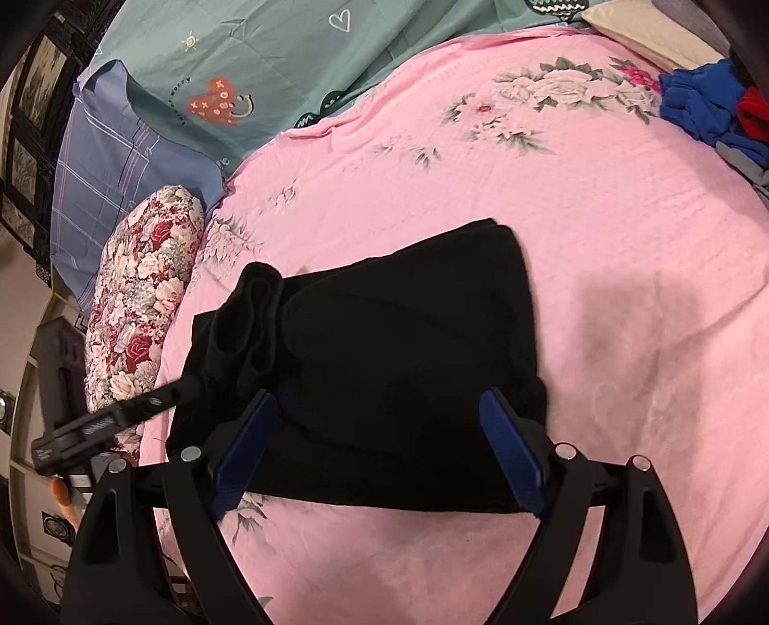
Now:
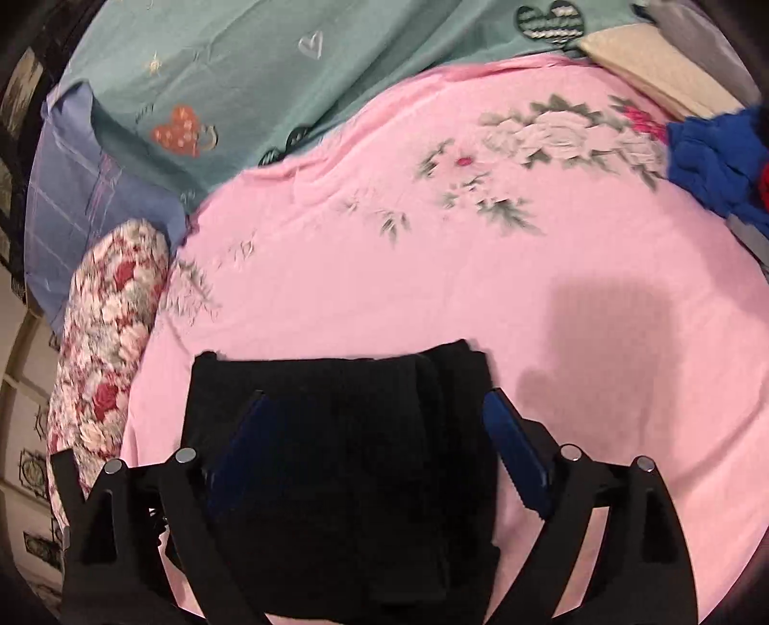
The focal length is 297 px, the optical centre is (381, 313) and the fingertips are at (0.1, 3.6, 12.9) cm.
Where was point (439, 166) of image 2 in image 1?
[463, 113]
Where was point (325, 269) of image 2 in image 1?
[367, 196]
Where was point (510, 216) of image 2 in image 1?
[525, 143]
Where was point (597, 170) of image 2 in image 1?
[598, 110]
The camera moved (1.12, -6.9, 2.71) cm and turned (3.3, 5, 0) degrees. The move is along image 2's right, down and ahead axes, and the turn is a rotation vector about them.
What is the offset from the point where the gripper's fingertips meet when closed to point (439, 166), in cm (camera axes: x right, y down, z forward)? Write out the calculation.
In image 1: (463, 113)
Lens distortion: too large to triangulate
Depth ≈ 28.2 cm
Right of the camera ≈ 6.1 cm
Down from the camera ≈ -15.6 cm
From the fingertips = (right, down, depth) − fingertips = (6.1, -15.6, 28.2) − (0.1, 3.6, 12.9) = (6.0, -19.2, 15.3) cm
Is that point where the fingertips would close? no
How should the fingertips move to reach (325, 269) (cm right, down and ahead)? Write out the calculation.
In image 1: (367, 196)
Lens distortion: too large to triangulate
Depth ≈ 29.0 cm
Right of the camera = (x − centre x) × depth / focal length = (325 − 381) × 29.0 / 297 = -5.5 cm
Down from the camera = (y − centre y) × depth / focal length = (269 − 313) × 29.0 / 297 = -4.3 cm
From the fingertips = (right, down, depth) − fingertips = (-5.5, -4.3, 29.0) − (0.1, 3.6, 12.9) = (-5.6, -7.9, 16.1) cm
Is that point where the fingertips would close? no
